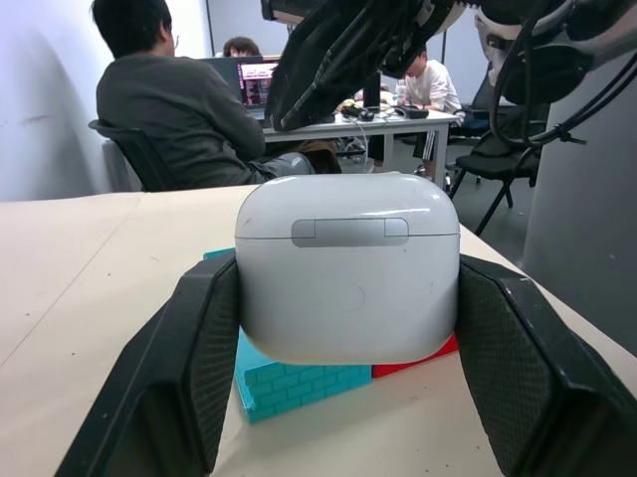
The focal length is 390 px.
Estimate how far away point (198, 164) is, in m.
0.98
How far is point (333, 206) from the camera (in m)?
0.09
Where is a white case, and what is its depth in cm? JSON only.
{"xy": [348, 258], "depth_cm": 8.7}
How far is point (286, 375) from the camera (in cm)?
21.4
